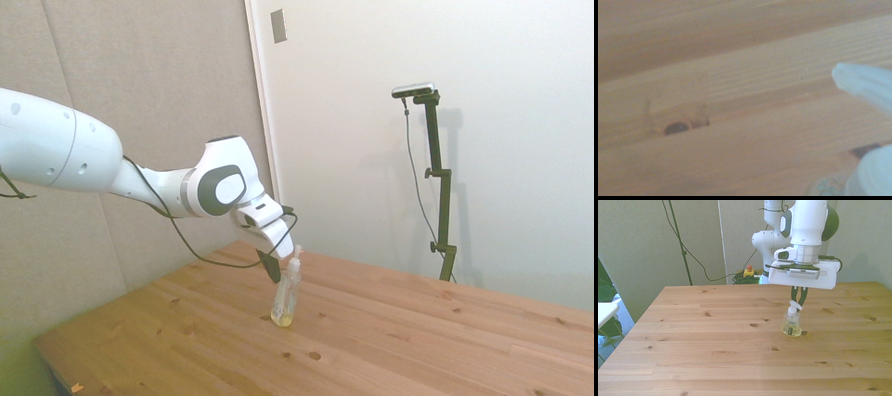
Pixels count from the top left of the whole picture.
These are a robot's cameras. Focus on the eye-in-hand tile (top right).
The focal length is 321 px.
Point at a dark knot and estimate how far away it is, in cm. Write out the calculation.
Position in the image: (677, 127)
Edges: (664, 130), (688, 125)
Size in pixels = sqrt((688 - 664)**2 + (130 - 125)**2) = 25 px
True size ~ 2.0 cm
Distance = focal length * true size / size in pixels = 321 * 2.0 / 25 = 25.7 cm
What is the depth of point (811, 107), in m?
0.276
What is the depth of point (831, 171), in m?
0.264
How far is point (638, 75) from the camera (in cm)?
28.0
